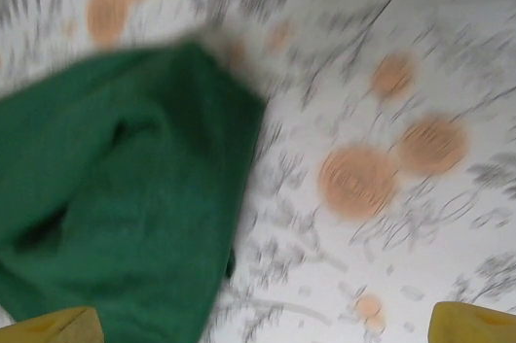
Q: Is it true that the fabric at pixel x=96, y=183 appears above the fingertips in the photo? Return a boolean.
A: true
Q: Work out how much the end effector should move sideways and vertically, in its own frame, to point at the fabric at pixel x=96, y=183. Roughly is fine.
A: 4 in left, 1 in down
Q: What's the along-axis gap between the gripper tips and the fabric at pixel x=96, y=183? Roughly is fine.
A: 5 in
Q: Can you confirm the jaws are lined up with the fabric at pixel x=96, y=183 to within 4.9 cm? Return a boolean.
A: false
